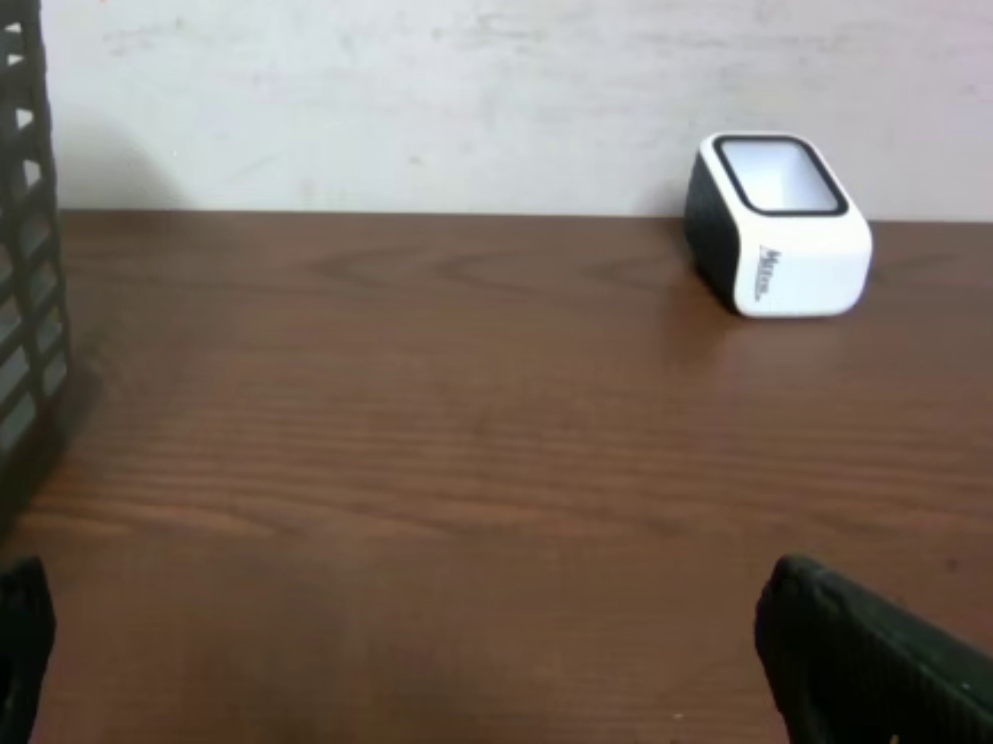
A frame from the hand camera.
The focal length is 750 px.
Depth-wise, along the approach, the small white box at (779, 239) lies in front of the fingers by 0.369m.
To be in line with the small white box at (779, 239), the fingertips should slide 0.234m right.
